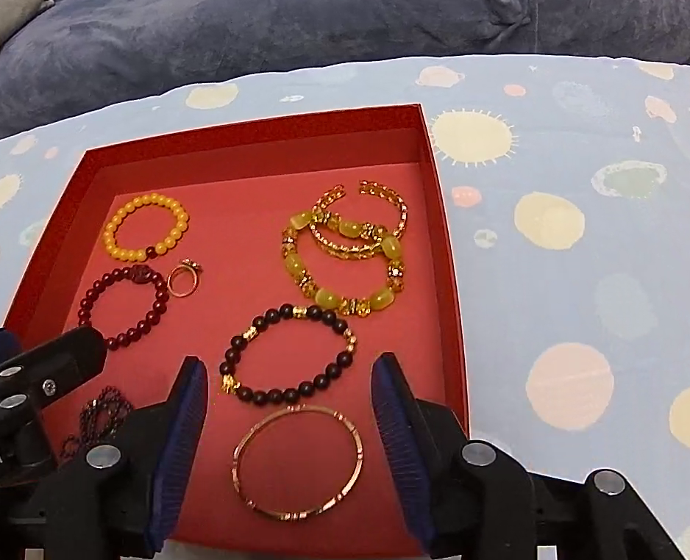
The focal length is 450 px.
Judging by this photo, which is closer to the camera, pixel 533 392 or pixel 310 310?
pixel 533 392

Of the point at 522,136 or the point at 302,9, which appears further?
the point at 302,9

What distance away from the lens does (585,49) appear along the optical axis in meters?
0.711

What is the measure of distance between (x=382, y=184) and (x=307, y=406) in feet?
0.500

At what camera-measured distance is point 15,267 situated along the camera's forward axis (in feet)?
0.982

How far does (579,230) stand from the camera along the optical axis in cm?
25.5

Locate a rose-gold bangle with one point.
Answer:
(298, 461)

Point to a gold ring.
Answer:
(185, 278)

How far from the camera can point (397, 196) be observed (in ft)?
0.900

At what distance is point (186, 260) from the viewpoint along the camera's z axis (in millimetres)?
273

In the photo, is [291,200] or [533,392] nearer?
[533,392]

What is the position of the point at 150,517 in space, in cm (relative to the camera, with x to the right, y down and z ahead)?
(-3.2, 4.1, 6.6)

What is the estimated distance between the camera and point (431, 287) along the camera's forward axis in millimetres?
244

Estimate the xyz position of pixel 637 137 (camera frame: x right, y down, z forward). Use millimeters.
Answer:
(236, -107, 296)

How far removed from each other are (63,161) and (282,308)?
0.303 meters

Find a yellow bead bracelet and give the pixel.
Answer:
[145, 228]

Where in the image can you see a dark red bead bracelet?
(129, 303)

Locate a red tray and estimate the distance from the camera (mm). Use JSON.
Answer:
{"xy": [449, 278], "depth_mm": 196}

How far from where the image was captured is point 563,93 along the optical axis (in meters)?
0.334

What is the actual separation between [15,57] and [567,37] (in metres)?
1.170

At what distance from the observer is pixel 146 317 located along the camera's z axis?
250 millimetres

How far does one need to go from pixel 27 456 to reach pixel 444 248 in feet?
0.599
